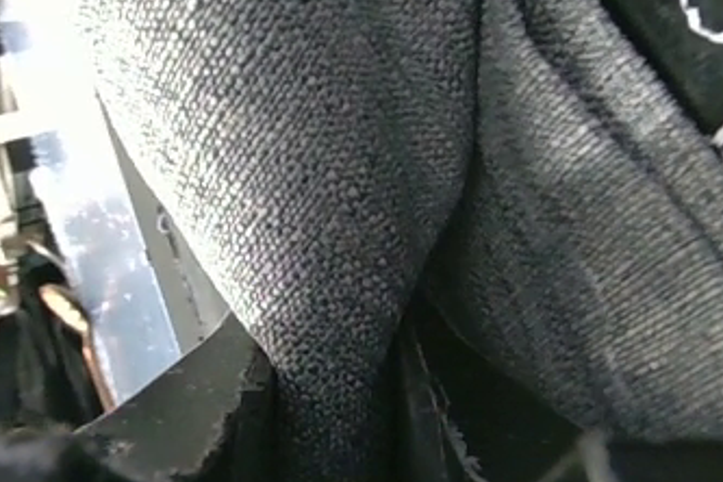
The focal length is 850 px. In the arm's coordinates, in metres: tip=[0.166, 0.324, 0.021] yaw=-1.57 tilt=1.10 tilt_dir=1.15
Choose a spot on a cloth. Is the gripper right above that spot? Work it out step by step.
Cloth: pixel (374, 92)
Spot straight below the gripper: (411, 259)
Error right in the picture ≈ 0.028 m (measured parallel to the ground, though from here the point appears left of the landing spot)
Error up in the picture ≈ 0.049 m
Picture right, in the arm's axes = (cos(yaw), sin(yaw)) = (cos(-1.57), sin(-1.57)) = (0.001, -1.000)
Picture up, in the arm's axes = (-sin(yaw), cos(yaw)) = (1.000, 0.001)
Move = error right · picture right + error up · picture up = 0.028 · (0.001, -1.000) + 0.049 · (1.000, 0.001) = (0.049, -0.028) m
Target = tip + move = (0.166, 0.324) + (0.049, -0.028) = (0.215, 0.296) m
Length of the move = √(0.049² + (-0.028)²) = 0.056 m
Lined up (within 0.02 m)? 0.056 ≥ 0.02, so no
